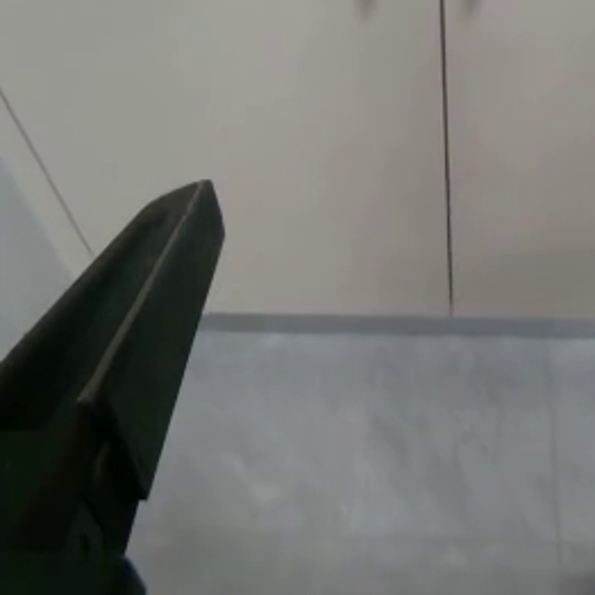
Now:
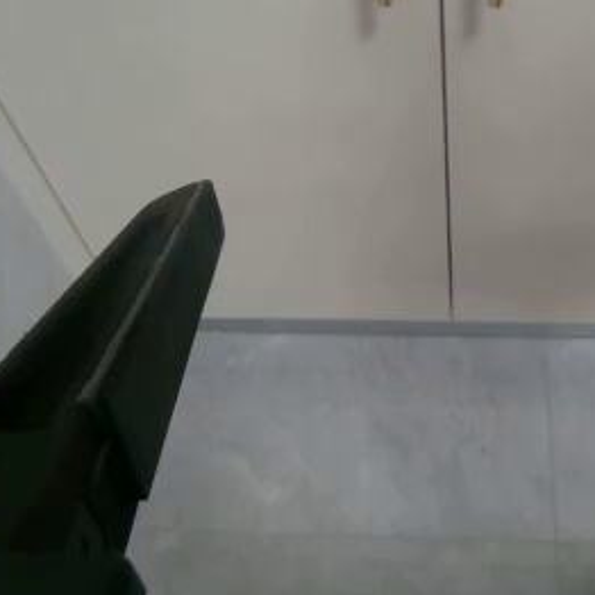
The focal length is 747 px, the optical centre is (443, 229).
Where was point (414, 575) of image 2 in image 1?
[412, 575]
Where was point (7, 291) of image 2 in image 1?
[0, 279]
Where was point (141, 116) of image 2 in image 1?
[139, 98]
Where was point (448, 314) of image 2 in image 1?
[447, 311]
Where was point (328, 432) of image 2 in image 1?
[325, 431]
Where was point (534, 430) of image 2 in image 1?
[535, 429]
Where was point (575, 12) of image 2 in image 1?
out of view
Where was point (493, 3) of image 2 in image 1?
out of view
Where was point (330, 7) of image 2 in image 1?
out of view
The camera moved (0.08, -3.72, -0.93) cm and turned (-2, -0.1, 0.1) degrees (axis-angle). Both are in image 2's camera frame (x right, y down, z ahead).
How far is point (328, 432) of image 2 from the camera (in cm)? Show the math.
Match in image 1: (325, 431)
Lens distortion: small
Corrected for the turn = (325, 431) rotated by (2, 0.1, -0.1) degrees = (328, 403)
Parallax in y = 403 - 432 = -29 px
Pixels from centre = 403 - 229 = 174 px
Depth = (focal length * move down - pixels from centre * move ahead) / parallax = (747 * (-3.72) - 174 * (-0.93)) / (-29) = (-2778.84 - (-161.82)) / (-29) = -2617.02 / (-29) = 90.2 cm
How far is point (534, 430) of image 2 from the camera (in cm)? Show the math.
Match in image 1: (535, 429)
Lens distortion: small
Corrected for the turn = (535, 429) rotated by (2, 0.1, -0.1) degrees = (536, 401)
Parallax in y = 401 - 430 = -29 px
Pixels from centre = 401 - 229 = 172 px
Depth = (focal length * move down - pixels from centre * move ahead) / parallax = (747 * (-3.72) - 172 * (-0.93)) / (-29) = (-2778.84 - (-159.96)) / (-29) = -2618.88 / (-29) = 90.3 cm
